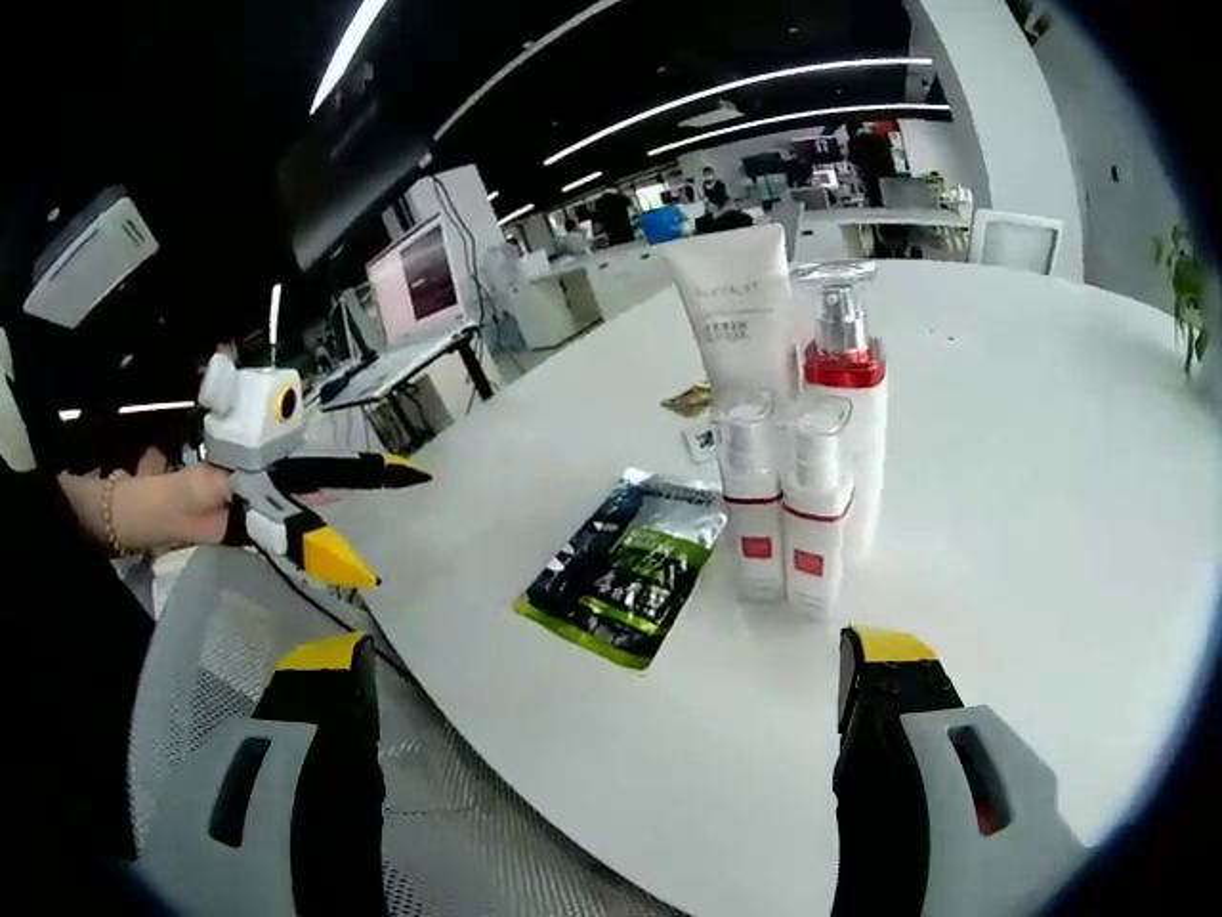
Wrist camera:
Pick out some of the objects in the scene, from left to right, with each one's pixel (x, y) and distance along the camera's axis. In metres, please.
1. computer monitor: [415, 285]; 0.737 m
2. green black foil packet: [619, 585]; 0.257 m
3. white squeeze tube: [737, 297]; 0.168 m
4. white squeeze tube: [751, 480]; 0.162 m
5. computer monitor: [760, 165]; 3.793 m
6. computer monitor: [812, 151]; 3.234 m
7. white squeeze tube: [818, 491]; 0.140 m
8. small white red bottle: [842, 360]; 0.145 m

